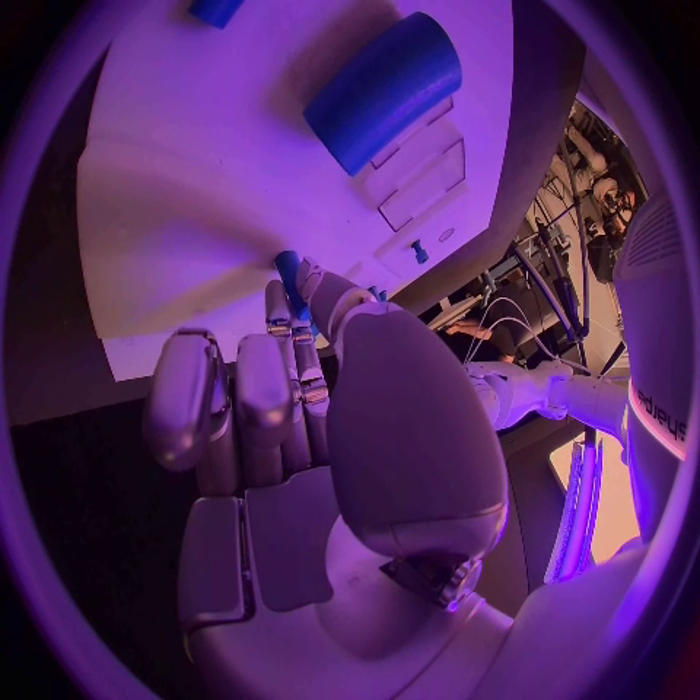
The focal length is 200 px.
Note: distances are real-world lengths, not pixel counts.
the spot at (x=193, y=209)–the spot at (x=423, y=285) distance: 0.40 meters
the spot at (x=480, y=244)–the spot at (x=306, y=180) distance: 0.37 meters
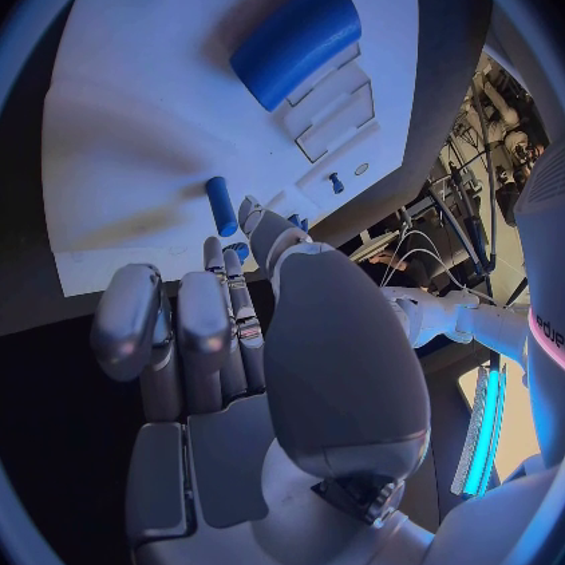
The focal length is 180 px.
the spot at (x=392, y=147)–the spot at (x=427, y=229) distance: 1.52 meters
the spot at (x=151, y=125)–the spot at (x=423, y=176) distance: 0.58 meters
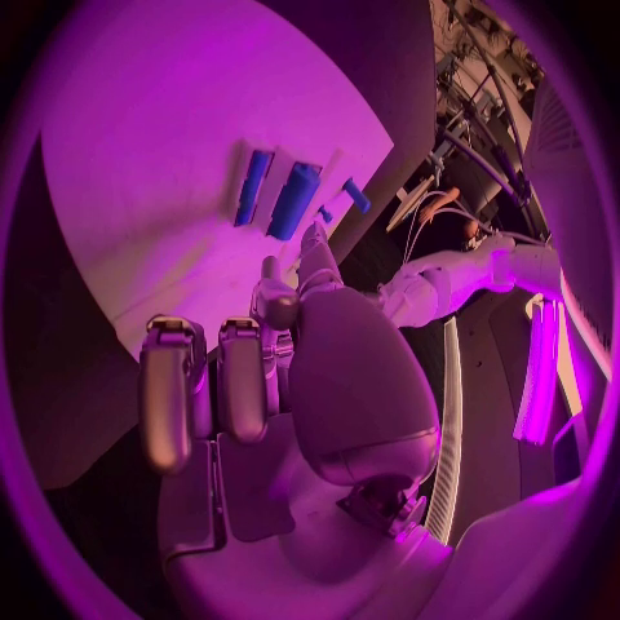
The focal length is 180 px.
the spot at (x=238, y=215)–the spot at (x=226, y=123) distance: 0.06 meters
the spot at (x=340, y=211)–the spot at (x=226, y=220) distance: 0.23 meters
